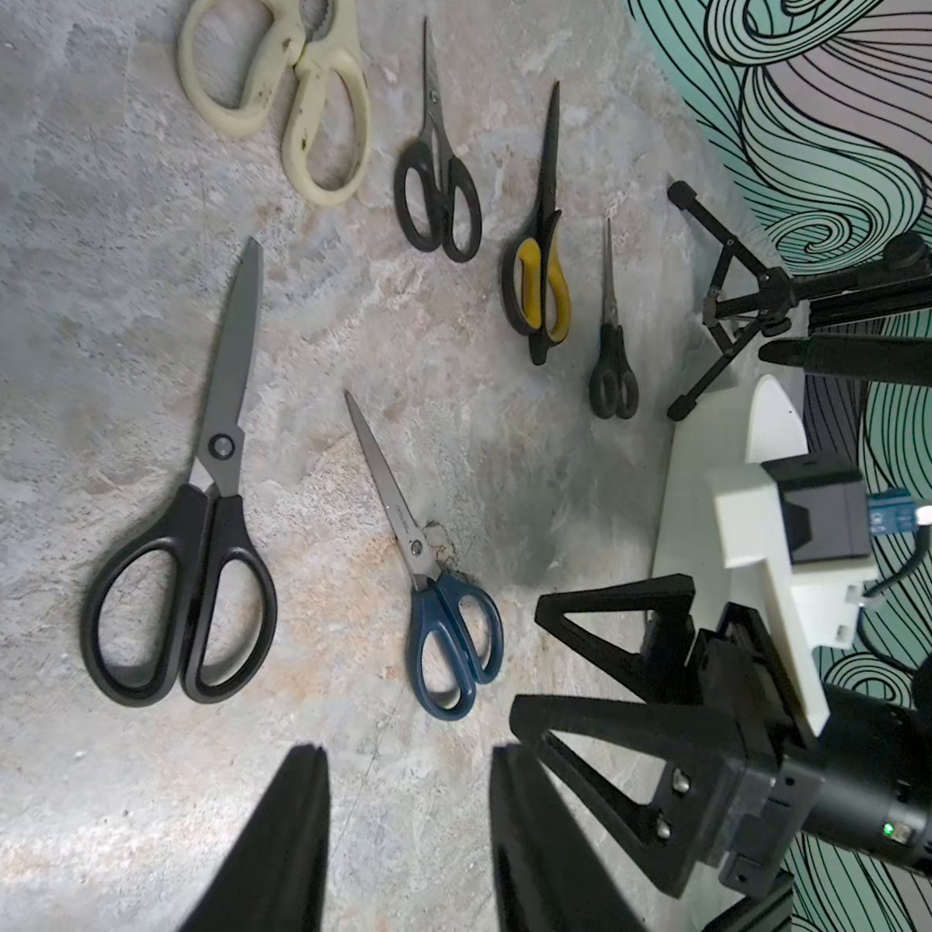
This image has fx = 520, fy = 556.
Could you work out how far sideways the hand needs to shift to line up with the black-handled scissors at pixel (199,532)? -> Left 7.8 cm.
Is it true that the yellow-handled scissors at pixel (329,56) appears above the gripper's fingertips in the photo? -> Yes.
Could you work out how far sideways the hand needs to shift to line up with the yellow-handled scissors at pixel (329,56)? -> Left 3.5 cm.
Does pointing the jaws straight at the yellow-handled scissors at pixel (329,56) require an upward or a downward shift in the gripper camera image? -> Up.
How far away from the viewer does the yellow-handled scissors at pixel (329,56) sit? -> Approximately 22.9 cm.
